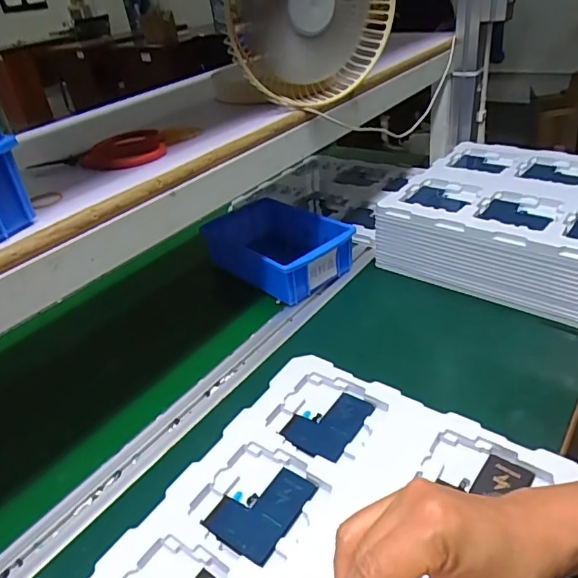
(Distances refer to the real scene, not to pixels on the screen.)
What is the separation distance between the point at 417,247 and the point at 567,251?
0.571 feet

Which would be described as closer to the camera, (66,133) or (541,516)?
(541,516)

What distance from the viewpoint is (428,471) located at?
1.316 ft

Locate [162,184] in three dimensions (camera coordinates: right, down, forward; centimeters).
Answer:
(-11.2, -9.2, 43.5)

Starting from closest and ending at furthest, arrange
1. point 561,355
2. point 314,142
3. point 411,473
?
point 411,473
point 561,355
point 314,142

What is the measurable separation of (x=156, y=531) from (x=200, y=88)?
20.35 inches

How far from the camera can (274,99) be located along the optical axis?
0.56 meters

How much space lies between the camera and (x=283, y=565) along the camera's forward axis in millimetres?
352

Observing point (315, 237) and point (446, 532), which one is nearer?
point (446, 532)

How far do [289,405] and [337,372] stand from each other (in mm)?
62

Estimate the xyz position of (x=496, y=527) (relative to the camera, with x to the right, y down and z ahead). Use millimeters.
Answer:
(107, 123, 253)

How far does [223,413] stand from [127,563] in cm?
15.8

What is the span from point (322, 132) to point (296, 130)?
1.74 inches

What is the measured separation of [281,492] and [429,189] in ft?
1.51

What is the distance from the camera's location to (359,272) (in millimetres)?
691

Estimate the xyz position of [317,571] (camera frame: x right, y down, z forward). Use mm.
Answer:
(20, 198, 345)

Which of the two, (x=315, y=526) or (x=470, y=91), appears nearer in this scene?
(x=315, y=526)

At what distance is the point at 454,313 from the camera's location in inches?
23.98

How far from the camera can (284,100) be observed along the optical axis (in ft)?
1.83

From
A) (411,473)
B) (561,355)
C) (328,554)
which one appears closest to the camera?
(328,554)

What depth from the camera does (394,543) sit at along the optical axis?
247mm

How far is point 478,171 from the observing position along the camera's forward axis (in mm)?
713

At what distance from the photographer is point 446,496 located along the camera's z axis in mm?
260
